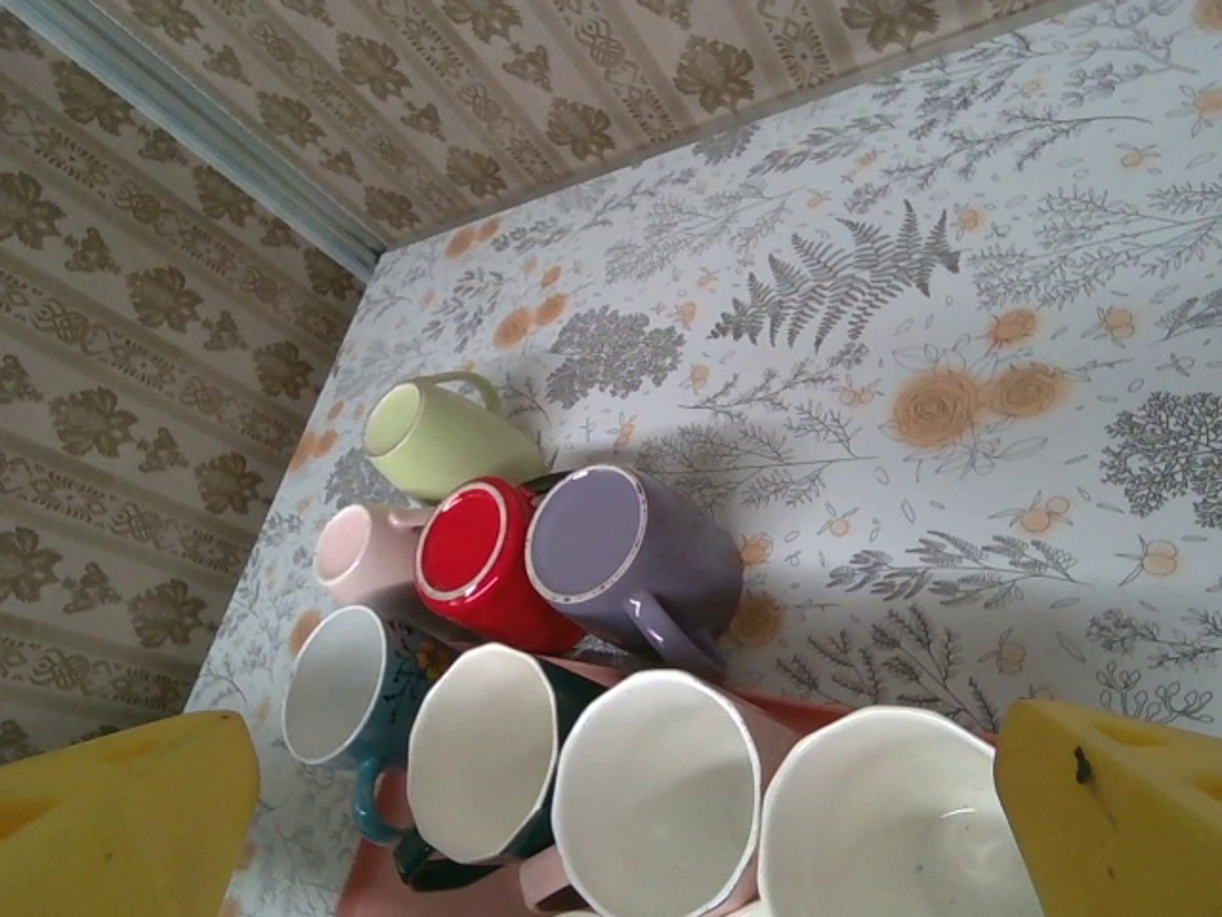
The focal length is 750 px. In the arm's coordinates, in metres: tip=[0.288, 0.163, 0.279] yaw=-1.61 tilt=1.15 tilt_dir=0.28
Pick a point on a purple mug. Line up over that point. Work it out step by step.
Purple mug: at (625, 558)
Going straight down, the gripper lands at: (1031, 890)
Offset right in the picture ~ -0.116 m
Offset up in the picture ~ 0.134 m
Picture right, in the arm's axes = (cos(yaw), sin(yaw)) = (cos(-1.61), sin(-1.61)) = (-0.039, -0.999)
Picture up, in the arm's axes = (-sin(yaw), cos(yaw)) = (0.999, -0.039)
Move = offset right * picture right + offset up * picture up = -0.116 * (-0.039, -0.999) + 0.134 * (0.999, -0.039) = (0.138, 0.111) m
New position = tip + move = (0.288, 0.163) + (0.138, 0.111) = (0.426, 0.274) m
Distance to move = sqrt(0.138**2 + 0.111**2) = 0.177 m
Lined up before moving (within 0.02 m)? 0.177 >= 0.02, so no
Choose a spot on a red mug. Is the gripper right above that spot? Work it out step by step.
Red mug: at (472, 581)
Going straight down, the gripper lands at: (1031, 890)
Offset right in the picture ~ -0.211 m
Offset up in the picture ~ 0.149 m
Picture right, in the arm's axes = (cos(yaw), sin(yaw)) = (cos(-1.61), sin(-1.61)) = (-0.039, -0.999)
Picture up, in the arm's axes = (-sin(yaw), cos(yaw)) = (0.999, -0.039)
Move = offset right * picture right + offset up * picture up = -0.211 * (-0.039, -0.999) + 0.149 * (0.999, -0.039) = (0.157, 0.205) m
New position = tip + move = (0.288, 0.163) + (0.157, 0.205) = (0.445, 0.368) m
Distance to move = sqrt(0.157**2 + 0.205**2) = 0.258 m
Lined up (within 0.02 m)? 0.258 >= 0.02, so no
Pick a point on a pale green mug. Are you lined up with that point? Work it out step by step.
Pale green mug: at (430, 440)
Going straight down, the gripper lands at: (1031, 890)
Offset right in the picture ~ -0.251 m
Offset up in the picture ~ 0.251 m
Picture right, in the arm's axes = (cos(yaw), sin(yaw)) = (cos(-1.61), sin(-1.61)) = (-0.039, -0.999)
Picture up, in the arm's axes = (-sin(yaw), cos(yaw)) = (0.999, -0.039)
Move = offset right * picture right + offset up * picture up = -0.251 * (-0.039, -0.999) + 0.251 * (0.999, -0.039) = (0.261, 0.241) m
New position = tip + move = (0.288, 0.163) + (0.261, 0.241) = (0.549, 0.404) m
Distance to move = sqrt(0.261**2 + 0.241**2) = 0.355 m
Lined up (within 0.02 m)? 0.355 >= 0.02, so no
